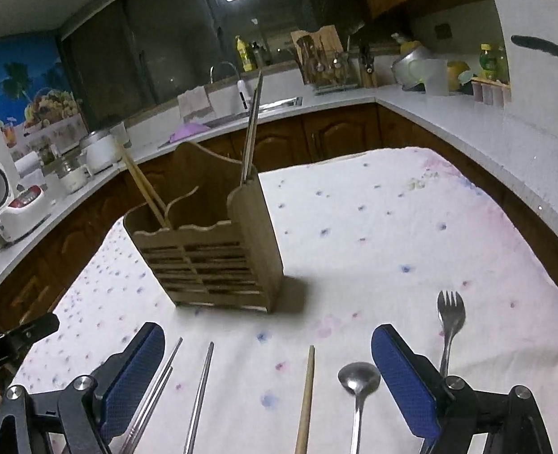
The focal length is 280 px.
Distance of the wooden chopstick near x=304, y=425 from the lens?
About 174 mm

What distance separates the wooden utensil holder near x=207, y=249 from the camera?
About 261 mm

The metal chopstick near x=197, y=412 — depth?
About 200 mm

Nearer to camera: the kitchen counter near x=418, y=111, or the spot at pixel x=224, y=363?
The spot at pixel x=224, y=363

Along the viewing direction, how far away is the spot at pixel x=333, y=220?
About 408 mm

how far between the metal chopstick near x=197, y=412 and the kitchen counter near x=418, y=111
About 865 mm

